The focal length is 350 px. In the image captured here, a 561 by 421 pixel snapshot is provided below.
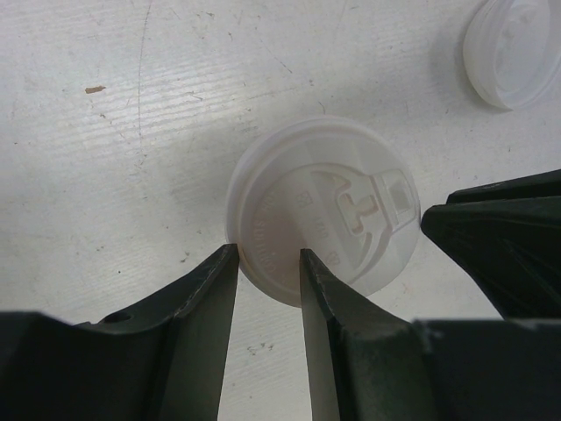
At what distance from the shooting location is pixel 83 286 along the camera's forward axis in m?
0.252

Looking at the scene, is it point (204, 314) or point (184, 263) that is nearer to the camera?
point (204, 314)

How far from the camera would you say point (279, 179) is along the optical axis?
0.138 m

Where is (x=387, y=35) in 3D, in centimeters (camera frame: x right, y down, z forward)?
(8.0, -13.2, 25.2)

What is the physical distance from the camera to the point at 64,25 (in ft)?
0.694

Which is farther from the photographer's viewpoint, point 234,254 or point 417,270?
point 417,270

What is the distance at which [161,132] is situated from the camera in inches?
9.35

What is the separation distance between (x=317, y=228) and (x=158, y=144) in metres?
0.147

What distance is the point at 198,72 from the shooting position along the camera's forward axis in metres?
0.233

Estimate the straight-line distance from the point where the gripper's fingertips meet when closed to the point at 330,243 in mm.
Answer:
28

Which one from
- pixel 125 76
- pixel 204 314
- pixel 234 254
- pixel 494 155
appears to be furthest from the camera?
pixel 494 155

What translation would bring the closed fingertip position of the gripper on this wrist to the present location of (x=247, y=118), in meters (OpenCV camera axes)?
(-0.017, -0.086, 0.098)

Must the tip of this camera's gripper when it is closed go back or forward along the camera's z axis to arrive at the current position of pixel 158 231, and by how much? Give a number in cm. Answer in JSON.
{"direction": "forward", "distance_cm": 10.4}

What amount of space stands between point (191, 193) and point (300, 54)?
126 mm

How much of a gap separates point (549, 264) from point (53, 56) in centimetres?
27.4

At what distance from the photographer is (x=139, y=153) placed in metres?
0.238

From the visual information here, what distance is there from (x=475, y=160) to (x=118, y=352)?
12.48 inches

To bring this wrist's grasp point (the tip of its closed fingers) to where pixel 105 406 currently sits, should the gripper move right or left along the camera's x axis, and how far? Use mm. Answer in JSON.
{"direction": "left", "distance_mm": 19}

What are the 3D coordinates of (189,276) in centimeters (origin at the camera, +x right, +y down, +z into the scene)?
(-2.7, 1.9, 10.4)

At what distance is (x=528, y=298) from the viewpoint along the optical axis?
0.114m

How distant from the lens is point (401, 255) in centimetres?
15.4

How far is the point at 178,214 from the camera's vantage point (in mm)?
253

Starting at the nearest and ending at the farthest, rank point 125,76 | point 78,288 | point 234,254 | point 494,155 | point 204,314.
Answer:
point 204,314
point 234,254
point 125,76
point 78,288
point 494,155

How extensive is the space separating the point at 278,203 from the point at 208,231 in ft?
0.434

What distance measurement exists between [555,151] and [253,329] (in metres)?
0.310

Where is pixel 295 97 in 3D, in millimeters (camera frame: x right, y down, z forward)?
(12, -85, 250)

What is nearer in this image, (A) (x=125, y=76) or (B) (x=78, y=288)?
(A) (x=125, y=76)
